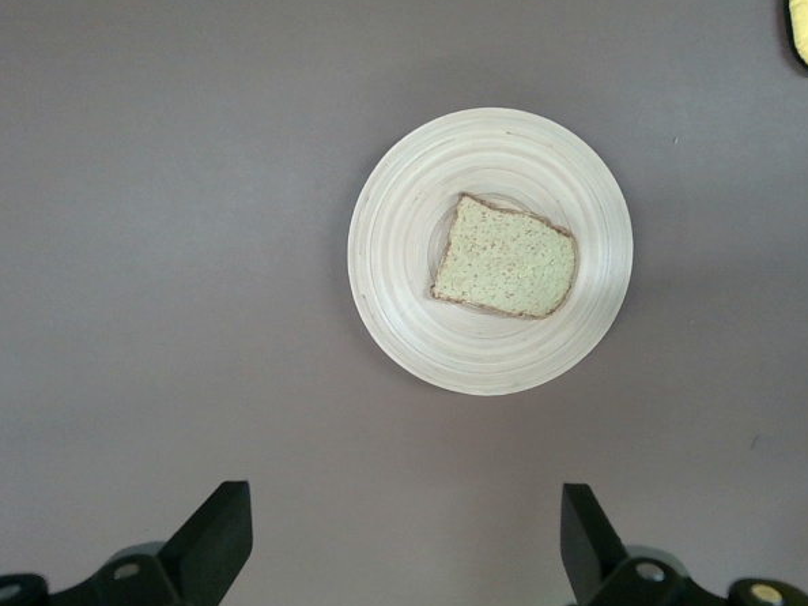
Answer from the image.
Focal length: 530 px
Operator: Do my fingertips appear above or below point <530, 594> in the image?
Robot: The fingertips appear above point <530, 594> in the image.
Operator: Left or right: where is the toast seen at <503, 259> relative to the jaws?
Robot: Right, judging by the image.
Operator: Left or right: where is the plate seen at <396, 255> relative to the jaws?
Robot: Left, judging by the image.
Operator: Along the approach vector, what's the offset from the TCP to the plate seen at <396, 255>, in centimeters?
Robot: The plate seen at <396, 255> is 41.7 centimeters ahead.
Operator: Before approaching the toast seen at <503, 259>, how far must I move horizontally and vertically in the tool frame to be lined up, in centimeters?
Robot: Move the gripper 7.9 centimeters to the right and 8.6 centimeters up.
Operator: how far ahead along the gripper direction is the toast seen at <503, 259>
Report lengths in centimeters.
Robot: 41.3 centimeters.
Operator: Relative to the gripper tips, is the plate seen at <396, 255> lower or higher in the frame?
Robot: In the frame, the plate seen at <396, 255> appears higher than the gripper tips.
